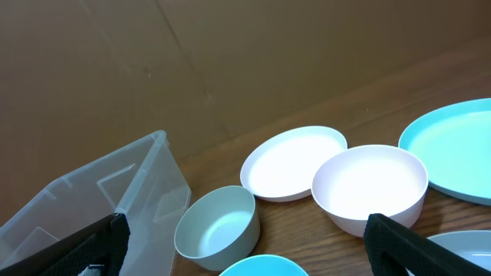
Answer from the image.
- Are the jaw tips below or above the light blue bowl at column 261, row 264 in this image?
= Above.
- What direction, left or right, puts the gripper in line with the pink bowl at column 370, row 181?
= right
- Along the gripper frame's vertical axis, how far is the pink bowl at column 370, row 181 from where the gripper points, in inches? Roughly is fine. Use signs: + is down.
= 4
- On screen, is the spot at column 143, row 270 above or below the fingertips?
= Below.
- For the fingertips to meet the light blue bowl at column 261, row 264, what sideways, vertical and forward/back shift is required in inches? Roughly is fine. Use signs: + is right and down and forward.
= 1, 6, 4
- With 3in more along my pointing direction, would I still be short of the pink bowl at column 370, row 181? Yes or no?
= Yes.
